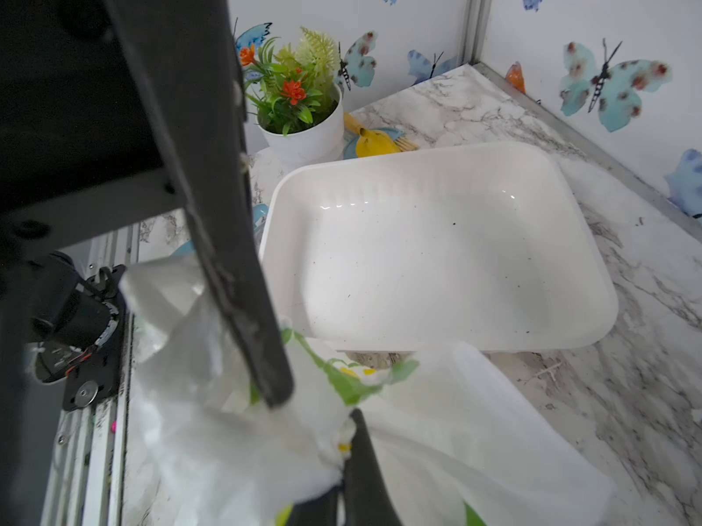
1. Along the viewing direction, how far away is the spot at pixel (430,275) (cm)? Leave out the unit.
38.3
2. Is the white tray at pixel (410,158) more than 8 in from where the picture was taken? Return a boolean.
True
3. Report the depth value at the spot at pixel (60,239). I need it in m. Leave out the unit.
0.064
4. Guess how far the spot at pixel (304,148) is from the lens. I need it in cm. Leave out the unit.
40.8
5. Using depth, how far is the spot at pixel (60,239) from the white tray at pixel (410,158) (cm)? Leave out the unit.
39.0
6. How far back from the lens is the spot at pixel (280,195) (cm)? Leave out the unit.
39.6
